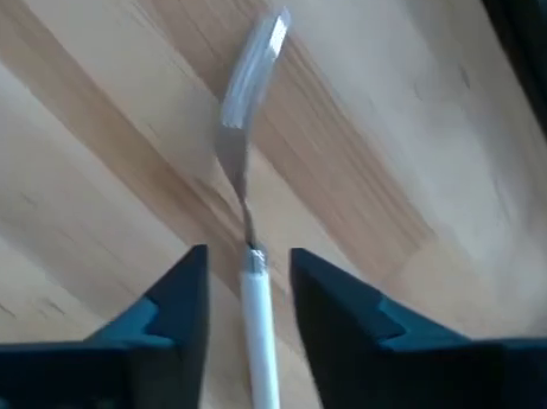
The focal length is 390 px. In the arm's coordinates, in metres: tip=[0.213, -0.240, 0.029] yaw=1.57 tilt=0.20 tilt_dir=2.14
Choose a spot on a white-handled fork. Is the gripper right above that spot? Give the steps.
White-handled fork: pixel (245, 208)
Where the gripper would land: (233, 217)
Error right in the image ≈ 0.005 m
Error up in the image ≈ 0.004 m
Image right, in the arm's axes = (cos(yaw), sin(yaw)) = (cos(1.57), sin(1.57)) = (0.001, 1.000)
Image up, in the arm's axes = (-sin(yaw), cos(yaw)) = (-1.000, 0.001)
Move = error right * image right + error up * image up = 0.005 * (0.001, 1.000) + 0.004 * (-1.000, 0.001) = (-0.004, 0.005) m
Goal = tip + move = (0.213, -0.240) + (-0.004, 0.005) = (0.209, -0.235) m
Distance to move = sqrt((-0.004)^2 + 0.005^2) = 0.006 m
Lined up (within 0.02 m)? 0.006 < 0.02, so yes
